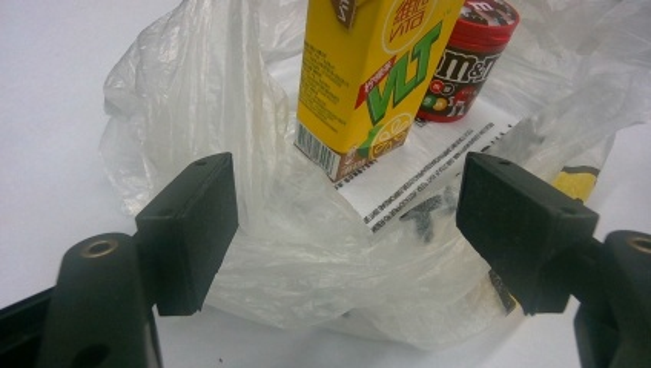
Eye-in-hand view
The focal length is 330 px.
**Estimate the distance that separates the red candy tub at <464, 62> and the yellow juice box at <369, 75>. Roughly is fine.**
Around 10 cm.

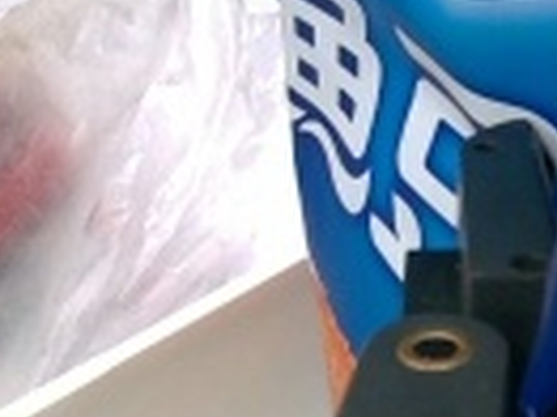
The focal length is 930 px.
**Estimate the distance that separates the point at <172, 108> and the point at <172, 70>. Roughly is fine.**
Around 1 cm.

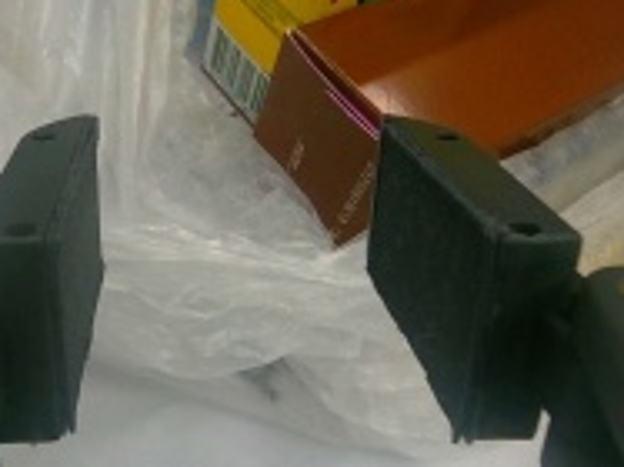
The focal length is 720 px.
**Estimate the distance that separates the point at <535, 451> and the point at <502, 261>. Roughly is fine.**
Around 12 cm.

